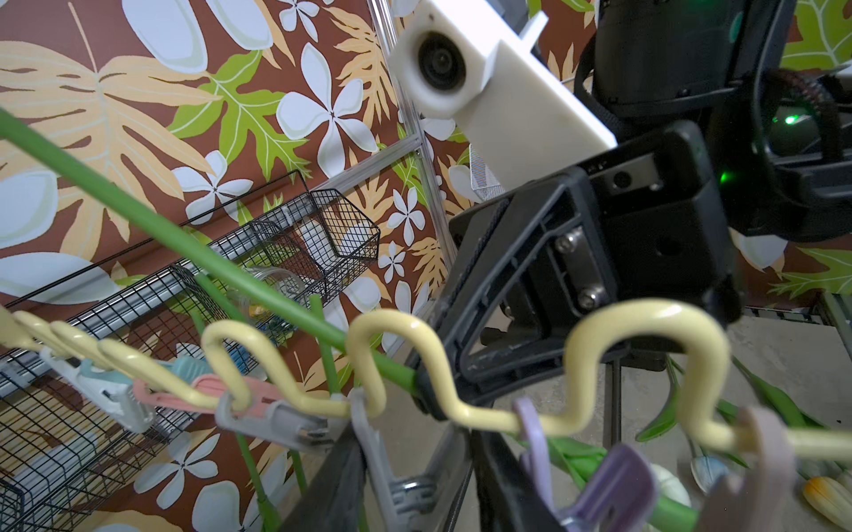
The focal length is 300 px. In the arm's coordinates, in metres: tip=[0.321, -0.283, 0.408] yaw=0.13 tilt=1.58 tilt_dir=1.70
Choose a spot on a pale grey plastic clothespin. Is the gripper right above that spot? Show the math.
Pale grey plastic clothespin: at (415, 499)
Where the gripper would land: (423, 430)
Gap right in the image ≈ -0.004 m
Gap up in the image ≈ -0.016 m
Image right, in the arm's axes = (cos(yaw), sin(yaw)) = (cos(0.13), sin(0.13)) = (0.992, 0.130)
Image up, in the arm's axes = (-sin(yaw), cos(yaw)) = (-0.130, 0.992)
Move = gap right * image right + gap up * image up = -0.004 * (0.992, 0.130) + (-0.016) * (-0.130, 0.992) = (-0.002, -0.016) m
Target = tip + move = (0.321, -0.283) + (-0.002, -0.016) = (0.319, -0.299) m
Distance to move = sqrt((-0.002)^2 + (-0.016)^2) = 0.016 m
Lined up (within 0.02 m)? 0.016 < 0.02, so yes
